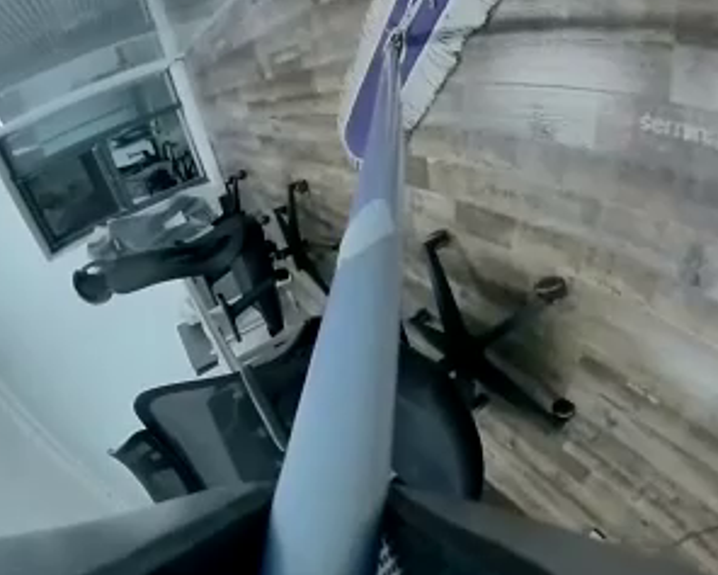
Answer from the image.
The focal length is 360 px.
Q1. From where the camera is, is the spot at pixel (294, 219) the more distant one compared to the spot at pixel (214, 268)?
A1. Yes

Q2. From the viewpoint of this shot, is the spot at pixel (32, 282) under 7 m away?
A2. Yes

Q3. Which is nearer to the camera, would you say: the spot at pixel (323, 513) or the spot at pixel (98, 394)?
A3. spot at pixel (323, 513)

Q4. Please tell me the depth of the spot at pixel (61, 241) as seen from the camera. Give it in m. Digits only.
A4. 3.07

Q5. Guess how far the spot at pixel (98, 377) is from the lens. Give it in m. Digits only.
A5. 3.27

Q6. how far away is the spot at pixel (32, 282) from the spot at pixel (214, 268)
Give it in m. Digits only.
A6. 2.58

